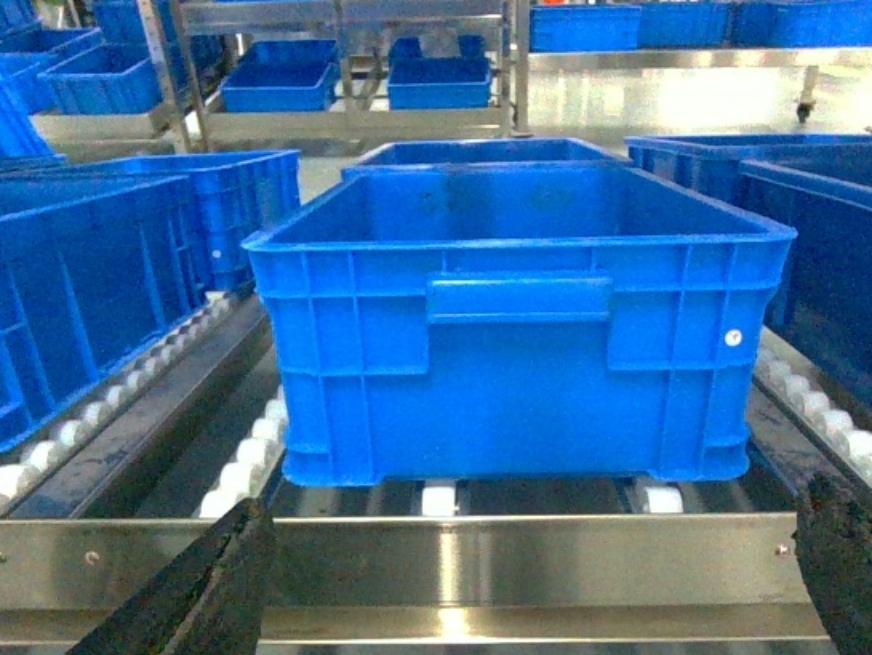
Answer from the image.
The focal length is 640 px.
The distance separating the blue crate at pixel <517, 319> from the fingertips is 10 inches.
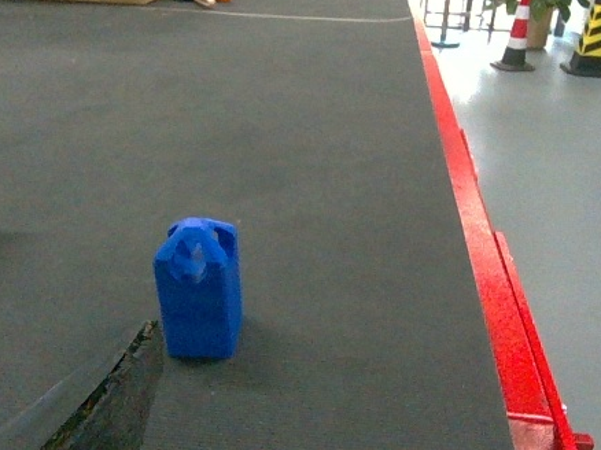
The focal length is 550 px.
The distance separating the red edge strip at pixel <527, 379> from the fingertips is 12 inches.
